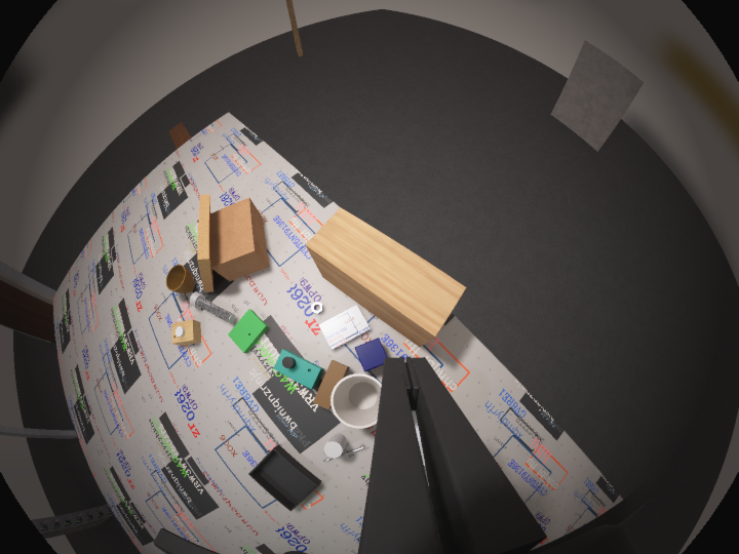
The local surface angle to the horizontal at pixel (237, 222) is 0°.
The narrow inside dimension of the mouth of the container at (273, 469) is 76 mm.
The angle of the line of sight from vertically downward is 21°.
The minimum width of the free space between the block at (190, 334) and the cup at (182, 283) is 62 mm.
